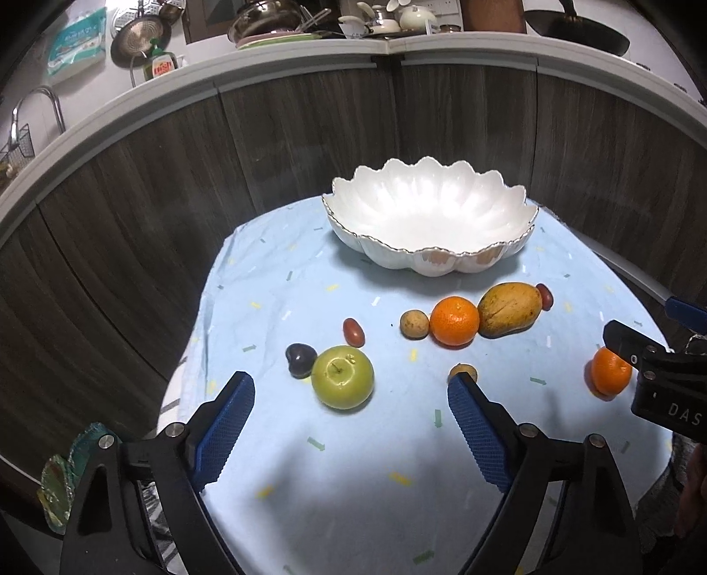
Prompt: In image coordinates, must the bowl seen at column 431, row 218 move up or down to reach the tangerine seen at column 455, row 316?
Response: down

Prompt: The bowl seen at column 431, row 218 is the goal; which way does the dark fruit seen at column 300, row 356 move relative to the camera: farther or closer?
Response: farther

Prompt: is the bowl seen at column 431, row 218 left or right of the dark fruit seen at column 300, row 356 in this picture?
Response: right

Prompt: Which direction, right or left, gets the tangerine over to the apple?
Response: left

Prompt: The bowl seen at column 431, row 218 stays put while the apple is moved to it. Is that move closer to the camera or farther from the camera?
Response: farther

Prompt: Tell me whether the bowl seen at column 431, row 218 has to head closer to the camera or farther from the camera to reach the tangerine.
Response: closer

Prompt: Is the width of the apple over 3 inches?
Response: No.

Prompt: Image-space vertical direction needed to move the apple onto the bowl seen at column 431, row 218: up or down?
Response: up

